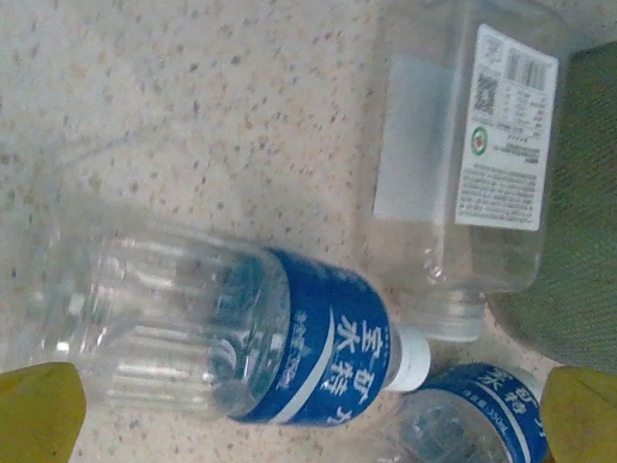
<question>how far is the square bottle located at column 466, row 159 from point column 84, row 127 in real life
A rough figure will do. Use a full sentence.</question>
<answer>The vector from point column 84, row 127 to the square bottle located at column 466, row 159 has a length of 152 millimetres.</answer>
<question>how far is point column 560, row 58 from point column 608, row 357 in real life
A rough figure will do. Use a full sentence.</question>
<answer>The vector from point column 608, row 357 to point column 560, row 58 has a length of 154 millimetres.</answer>
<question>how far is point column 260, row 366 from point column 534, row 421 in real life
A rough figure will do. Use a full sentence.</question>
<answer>The vector from point column 534, row 421 to point column 260, row 366 has a length of 165 millimetres.</answer>
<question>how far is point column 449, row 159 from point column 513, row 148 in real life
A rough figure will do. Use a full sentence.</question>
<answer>The vector from point column 513, row 148 to point column 449, row 159 has a length of 43 millimetres.</answer>
